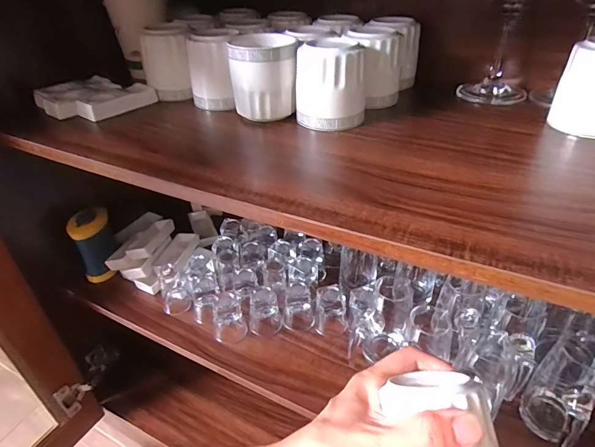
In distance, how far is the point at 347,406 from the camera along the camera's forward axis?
0.234 m

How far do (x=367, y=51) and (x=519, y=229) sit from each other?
0.227 meters

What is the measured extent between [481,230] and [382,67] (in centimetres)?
21.8

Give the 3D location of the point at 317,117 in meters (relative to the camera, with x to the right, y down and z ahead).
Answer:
(0.018, -0.097, 0.351)

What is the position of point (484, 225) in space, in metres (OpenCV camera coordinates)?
(0.110, 0.001, 0.225)

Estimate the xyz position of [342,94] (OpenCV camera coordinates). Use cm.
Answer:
(3.9, -11.1, 33.3)

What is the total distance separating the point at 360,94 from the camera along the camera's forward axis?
0.344 m

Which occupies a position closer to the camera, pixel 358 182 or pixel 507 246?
pixel 507 246

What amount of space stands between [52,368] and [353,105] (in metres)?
0.513

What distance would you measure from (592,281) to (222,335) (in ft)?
1.203

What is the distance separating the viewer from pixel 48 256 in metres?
0.628

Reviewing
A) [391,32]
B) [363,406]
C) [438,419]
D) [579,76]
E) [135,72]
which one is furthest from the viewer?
[135,72]

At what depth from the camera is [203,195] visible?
0.270 m

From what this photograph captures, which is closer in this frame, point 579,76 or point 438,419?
point 438,419

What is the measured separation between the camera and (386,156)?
308 mm

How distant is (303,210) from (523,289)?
0.423ft

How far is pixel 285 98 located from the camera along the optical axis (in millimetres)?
362

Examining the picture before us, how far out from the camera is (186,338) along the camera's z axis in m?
0.461

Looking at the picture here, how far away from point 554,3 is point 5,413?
1.132m

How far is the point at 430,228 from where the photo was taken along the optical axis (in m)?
0.226

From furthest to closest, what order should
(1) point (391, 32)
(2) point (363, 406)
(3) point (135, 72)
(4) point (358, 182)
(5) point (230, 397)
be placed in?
(5) point (230, 397), (3) point (135, 72), (1) point (391, 32), (4) point (358, 182), (2) point (363, 406)

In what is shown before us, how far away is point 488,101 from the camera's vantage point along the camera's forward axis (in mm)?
426

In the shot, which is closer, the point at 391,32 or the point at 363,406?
the point at 363,406
